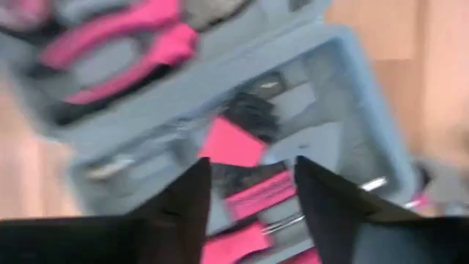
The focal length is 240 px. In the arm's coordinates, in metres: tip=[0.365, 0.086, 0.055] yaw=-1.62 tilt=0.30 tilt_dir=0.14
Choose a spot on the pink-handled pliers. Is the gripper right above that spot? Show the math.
Pink-handled pliers: at (170, 47)
Going straight down, the gripper lands at: (254, 156)
Offset right in the image ≈ -0.052 m
Offset up in the image ≈ 0.068 m
Image right, in the arm's axes = (cos(yaw), sin(yaw)) = (cos(-1.62), sin(-1.62)) = (-0.049, -0.999)
Image up, in the arm's axes = (-sin(yaw), cos(yaw)) = (0.999, -0.049)
Move = offset right · image right + offset up · image up = -0.052 · (-0.049, -0.999) + 0.068 · (0.999, -0.049) = (0.070, 0.049) m
Goal = tip + move = (0.365, 0.086) + (0.070, 0.049) = (0.435, 0.135) m
Distance to move = √(0.070² + 0.049²) = 0.085 m
Lined up (within 0.02 m)? 0.085 ≥ 0.02, so no
